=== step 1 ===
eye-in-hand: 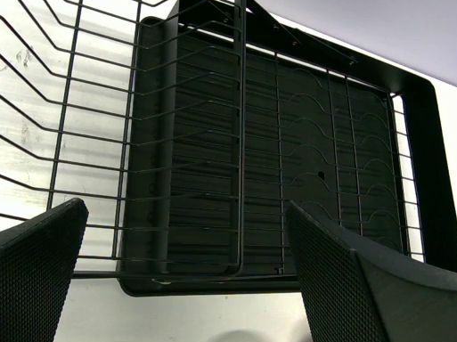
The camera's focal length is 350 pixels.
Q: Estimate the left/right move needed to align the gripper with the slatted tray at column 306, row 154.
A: It's 15.0 centimetres right.
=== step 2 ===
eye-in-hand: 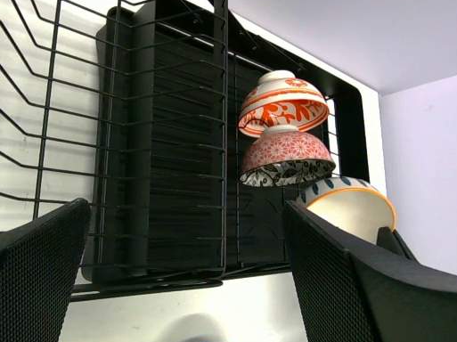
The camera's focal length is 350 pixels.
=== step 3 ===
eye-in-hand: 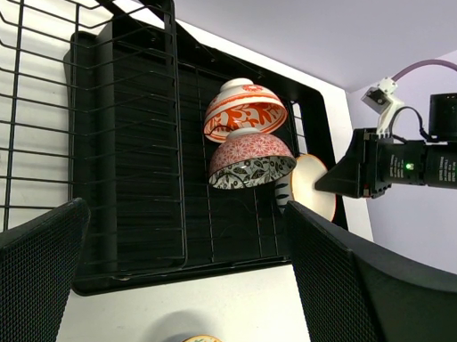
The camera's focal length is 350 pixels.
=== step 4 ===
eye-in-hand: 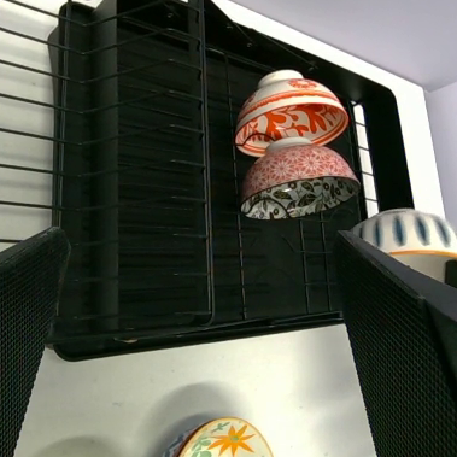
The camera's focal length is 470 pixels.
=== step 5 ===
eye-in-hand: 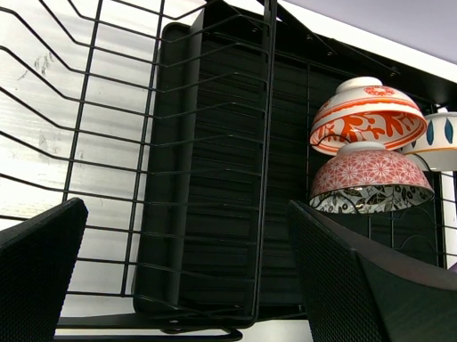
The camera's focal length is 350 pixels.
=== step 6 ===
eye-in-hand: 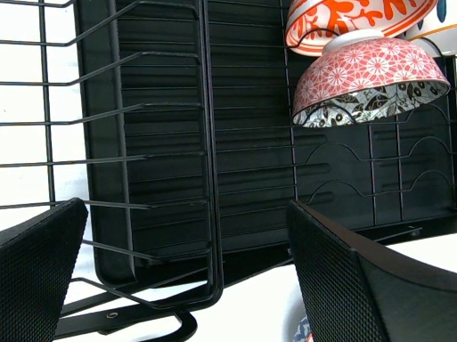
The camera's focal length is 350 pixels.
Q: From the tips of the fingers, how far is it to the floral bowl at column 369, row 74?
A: Something like 16.7 centimetres.
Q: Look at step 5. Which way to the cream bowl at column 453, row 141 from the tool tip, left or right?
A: Right, no doubt.
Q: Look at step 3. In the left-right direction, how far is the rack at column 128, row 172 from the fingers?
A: About 8.2 centimetres left, I think.
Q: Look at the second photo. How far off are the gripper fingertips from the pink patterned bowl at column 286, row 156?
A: About 25.5 centimetres.
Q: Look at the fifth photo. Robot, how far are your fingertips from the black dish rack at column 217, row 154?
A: Looks like 23.7 centimetres.
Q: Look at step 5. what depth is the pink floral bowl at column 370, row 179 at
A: The depth is 30.8 centimetres.
